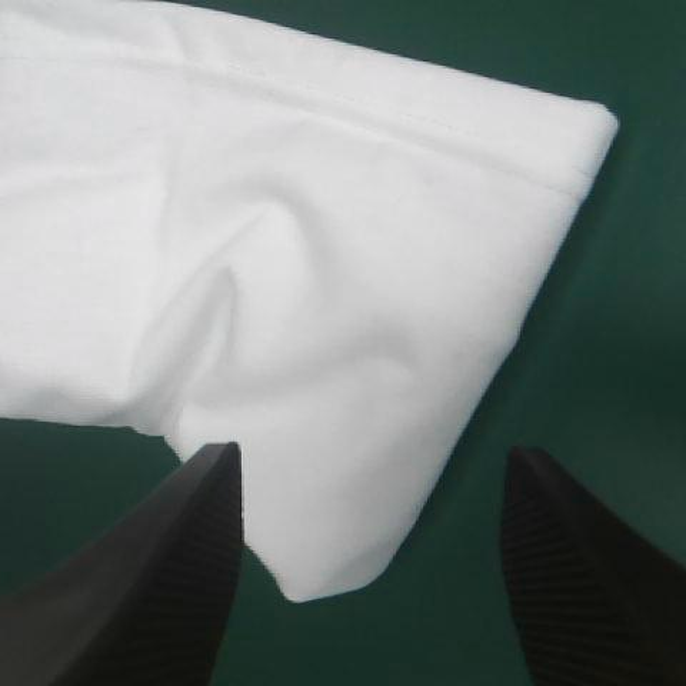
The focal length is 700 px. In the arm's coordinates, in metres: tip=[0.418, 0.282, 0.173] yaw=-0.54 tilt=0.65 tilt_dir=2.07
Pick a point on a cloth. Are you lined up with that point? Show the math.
Cloth: at (313, 270)
Where the gripper would land, going straight down: (536, 418)
Offset right in the picture ≈ -0.073 m
Offset up in the picture ≈ 0.039 m
Picture right, in the arm's axes = (cos(yaw), sin(yaw)) = (cos(-0.54), sin(-0.54)) = (0.858, -0.514)
Picture up, in the arm's axes = (-sin(yaw), cos(yaw)) = (0.514, 0.858)
Move = offset right × picture right + offset up × picture up = -0.073 × (0.858, -0.514) + 0.039 × (0.514, 0.858) = (-0.043, 0.071) m
Goal = tip + move = (0.418, 0.282) + (-0.043, 0.071) = (0.375, 0.353) m
Length of the move = √((-0.043)² + 0.071²) = 0.083 m
Lined up (within 0.02 m)? 0.083 ≥ 0.02, so no
